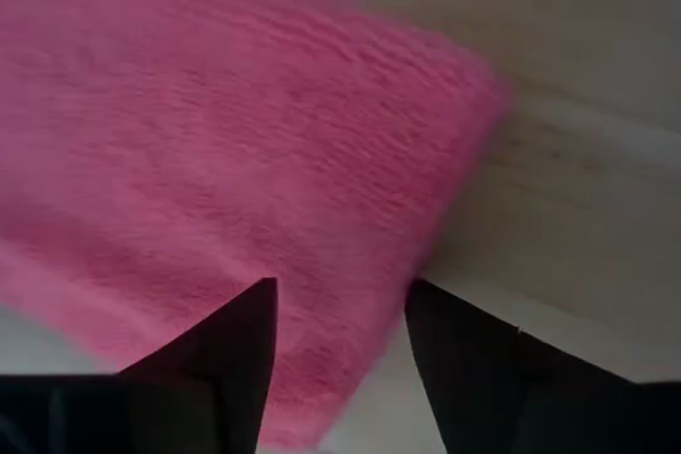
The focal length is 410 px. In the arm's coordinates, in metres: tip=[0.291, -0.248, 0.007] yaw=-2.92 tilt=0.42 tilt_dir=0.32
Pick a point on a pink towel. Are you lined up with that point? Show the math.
Pink towel: at (172, 149)
Spot straight below the gripper: (360, 287)
Error right in the image ~ -0.057 m
Error up in the image ~ 0.037 m
Image right, in the arm's axes = (cos(yaw), sin(yaw)) = (cos(-2.92), sin(-2.92)) = (-0.976, -0.220)
Image up, in the arm's axes = (-sin(yaw), cos(yaw)) = (0.220, -0.976)
Move = error right * image right + error up * image up = -0.057 * (-0.976, -0.220) + 0.037 * (0.220, -0.976) = (0.064, -0.024) m
New position = tip + move = (0.291, -0.248) + (0.064, -0.024) = (0.355, -0.272) m
Distance to move = sqrt(0.064**2 + (-0.024)**2) = 0.068 m
Lined up (within 0.02 m)? 0.068 >= 0.02, so no
